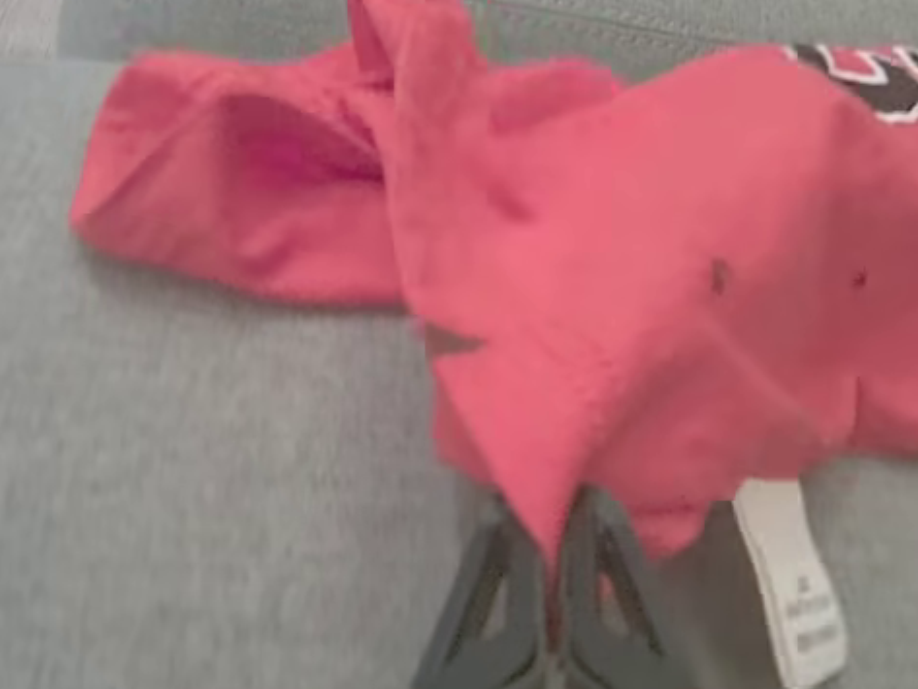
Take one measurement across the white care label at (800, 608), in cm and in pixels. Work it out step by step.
Actual size ≈ 3.1 cm
Opposite edges: (765, 479), (821, 683)
Size in the image = sqrt((821 - 765)^2 + (683 - 479)^2) = 212 px
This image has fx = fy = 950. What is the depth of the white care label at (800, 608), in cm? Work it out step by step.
Distance from the camera = focal length * actual size / size in the image = 950 * 3.1 / 212 = 13.9 cm
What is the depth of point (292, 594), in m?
0.138
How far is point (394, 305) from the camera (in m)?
0.183
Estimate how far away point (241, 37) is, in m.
0.351
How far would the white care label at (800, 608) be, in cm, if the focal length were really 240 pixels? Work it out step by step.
Distance from the camera = focal length * actual size / size in the image = 240 * 3.1 / 212 = 3.5 cm
